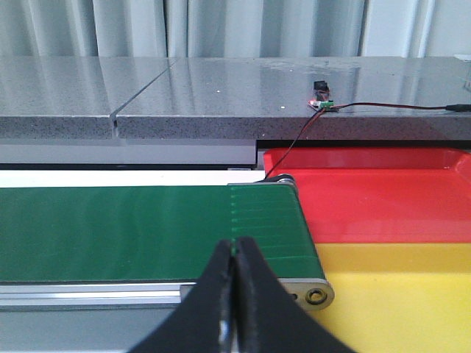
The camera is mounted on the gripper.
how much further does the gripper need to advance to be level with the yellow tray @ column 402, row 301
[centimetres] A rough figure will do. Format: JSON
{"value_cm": 18}
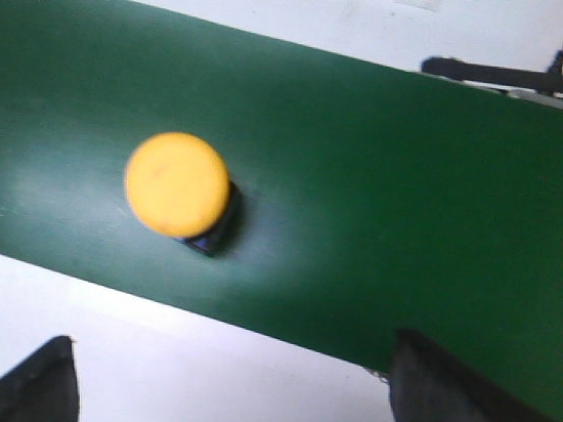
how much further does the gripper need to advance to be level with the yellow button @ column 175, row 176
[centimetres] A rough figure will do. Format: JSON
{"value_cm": 7}
